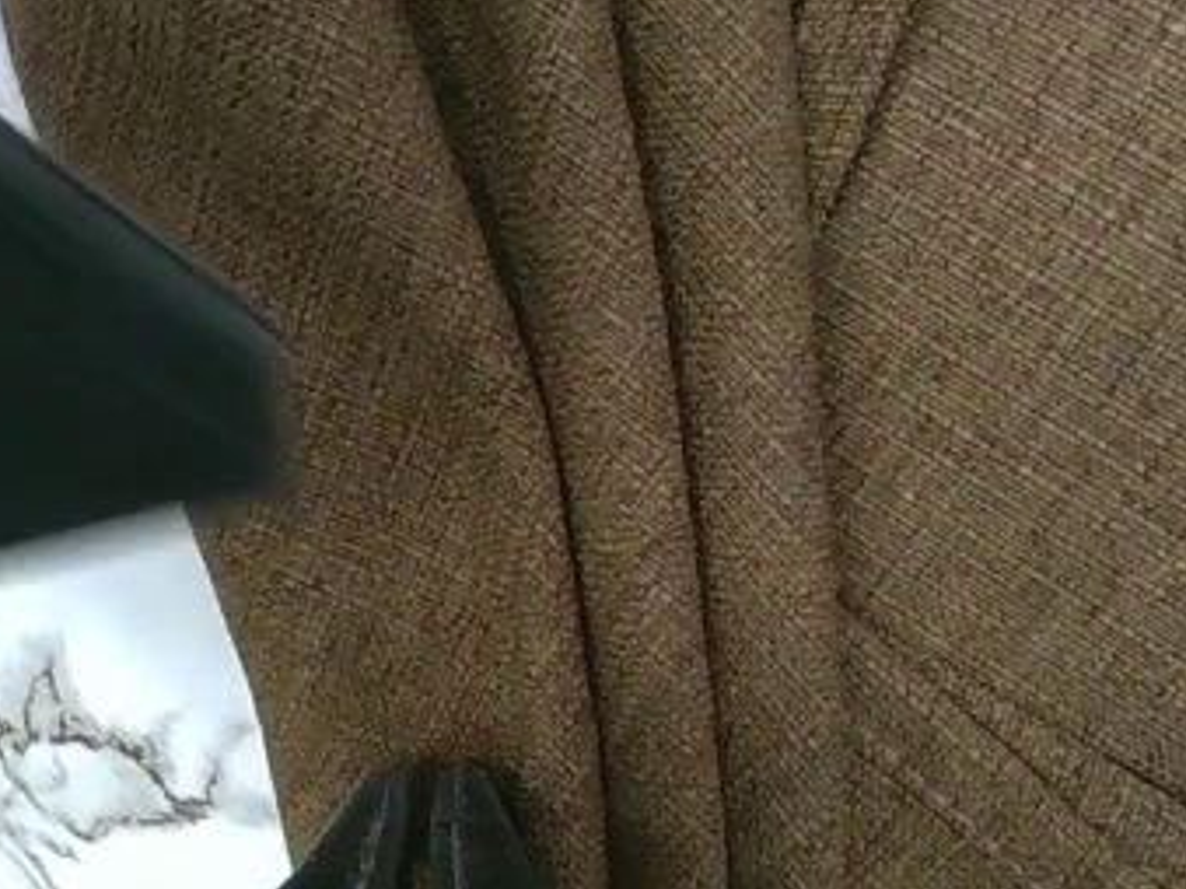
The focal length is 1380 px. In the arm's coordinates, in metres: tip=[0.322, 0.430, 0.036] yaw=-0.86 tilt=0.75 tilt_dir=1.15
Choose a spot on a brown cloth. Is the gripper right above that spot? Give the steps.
Brown cloth: pixel (918, 271)
Spot straight below the gripper: (485, 756)
Offset right in the picture ≈ 0.048 m
Offset up in the picture ≈ 0.055 m
Picture right, in the arm's axes = (cos(yaw), sin(yaw)) = (cos(-0.86), sin(-0.86)) = (0.652, -0.758)
Picture up, in the arm's axes = (-sin(yaw), cos(yaw)) = (0.758, 0.652)
Move = offset right × picture right + offset up × picture up = 0.048 × (0.652, -0.758) + 0.055 × (0.758, 0.652) = (0.073, -0.001) m
Target = tip + move = (0.322, 0.430) + (0.073, -0.001) = (0.395, 0.429) m
Length of the move = √(0.073² + (-0.001)²) = 0.073 m
Lined up (within 0.02 m)? 0.073 ≥ 0.02, so no
